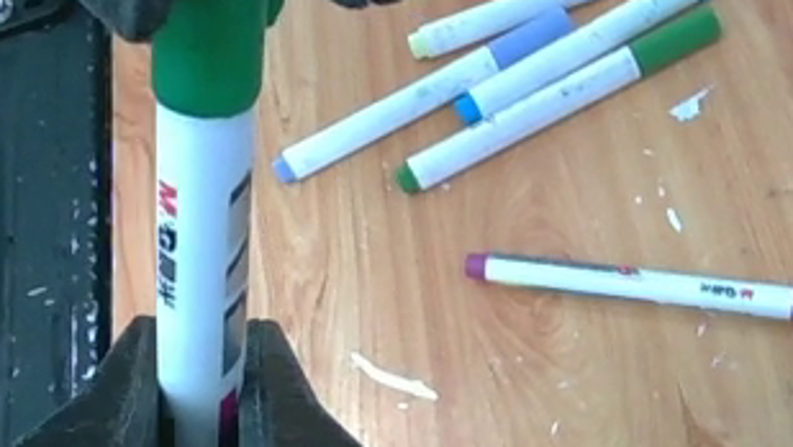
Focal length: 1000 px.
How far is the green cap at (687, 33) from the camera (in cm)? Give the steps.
True size ~ 3.1 cm
Endpoints: (634, 60), (716, 19)
Size in the image = sqrt((716 - 634)**2 + (60 - 19)**2) = 92 px
Depth = focal length * true size / size in the image = 1000 * 3.1 / 92 = 33.7 cm
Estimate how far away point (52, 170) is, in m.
0.44
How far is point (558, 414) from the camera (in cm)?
31.7
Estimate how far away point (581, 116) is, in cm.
35.5
